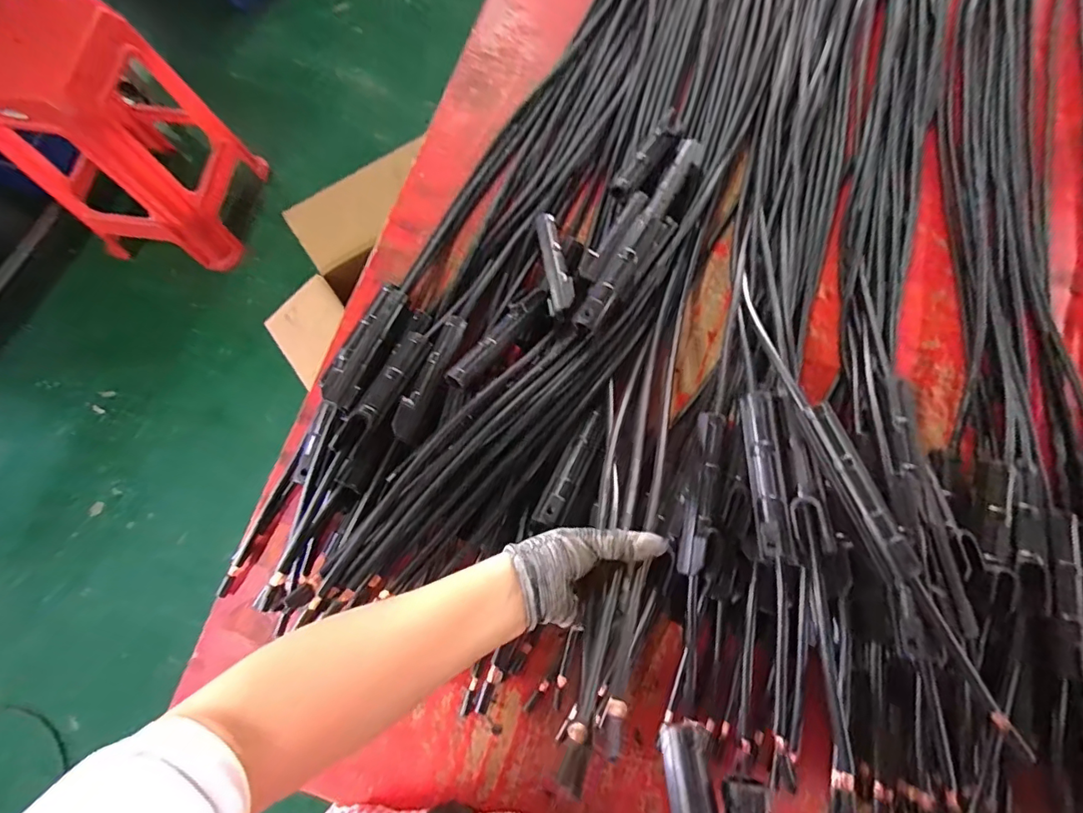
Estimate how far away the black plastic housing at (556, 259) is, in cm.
59.3
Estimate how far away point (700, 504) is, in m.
0.467
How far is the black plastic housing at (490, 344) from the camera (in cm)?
54.9
